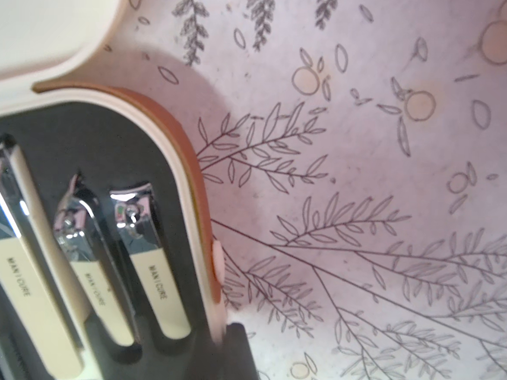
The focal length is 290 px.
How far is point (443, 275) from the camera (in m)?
0.10
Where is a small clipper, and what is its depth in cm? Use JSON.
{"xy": [133, 201], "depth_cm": 8.1}
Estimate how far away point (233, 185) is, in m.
0.10
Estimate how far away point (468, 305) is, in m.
0.10
